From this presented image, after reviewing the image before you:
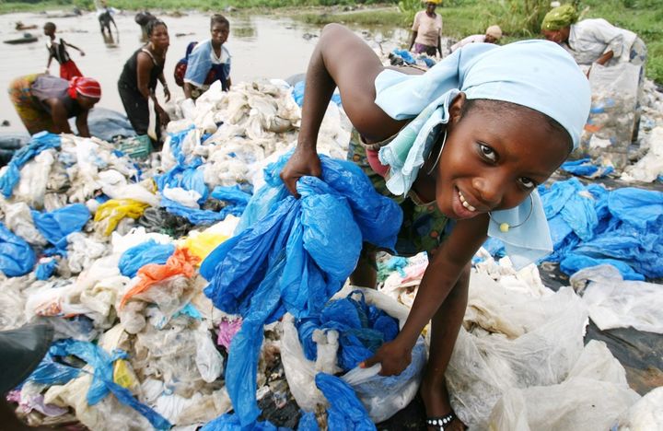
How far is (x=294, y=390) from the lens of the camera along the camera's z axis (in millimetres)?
1521

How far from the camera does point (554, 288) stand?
263cm

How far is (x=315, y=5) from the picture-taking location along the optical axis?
87.5ft

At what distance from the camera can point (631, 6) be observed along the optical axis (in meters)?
15.8

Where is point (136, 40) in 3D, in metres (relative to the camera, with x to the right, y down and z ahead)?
(-6.77, -6.10, 13.88)

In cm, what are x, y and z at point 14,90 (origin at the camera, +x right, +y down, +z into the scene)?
(-322, -127, 405)

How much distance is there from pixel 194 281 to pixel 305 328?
80 cm

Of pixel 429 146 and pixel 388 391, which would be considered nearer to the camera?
pixel 429 146

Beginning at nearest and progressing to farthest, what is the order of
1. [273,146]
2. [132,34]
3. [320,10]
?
[273,146]
[132,34]
[320,10]

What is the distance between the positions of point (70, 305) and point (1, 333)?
108cm

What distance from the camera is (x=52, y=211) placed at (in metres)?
3.08

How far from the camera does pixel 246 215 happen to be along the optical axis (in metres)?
1.39

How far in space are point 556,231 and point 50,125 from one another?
16.8 feet

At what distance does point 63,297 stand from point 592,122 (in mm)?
4930

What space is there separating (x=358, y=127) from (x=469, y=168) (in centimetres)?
45

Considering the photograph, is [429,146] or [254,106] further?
[254,106]

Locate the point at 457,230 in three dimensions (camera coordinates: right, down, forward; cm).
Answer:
(37, 5, 118)

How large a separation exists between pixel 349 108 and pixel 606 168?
3.98 meters

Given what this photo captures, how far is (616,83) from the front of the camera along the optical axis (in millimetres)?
4117

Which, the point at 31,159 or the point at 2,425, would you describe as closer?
the point at 2,425

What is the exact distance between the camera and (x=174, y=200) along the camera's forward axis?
322 centimetres

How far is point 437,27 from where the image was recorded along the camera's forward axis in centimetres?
745

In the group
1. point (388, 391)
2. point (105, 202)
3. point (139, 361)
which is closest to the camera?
point (388, 391)
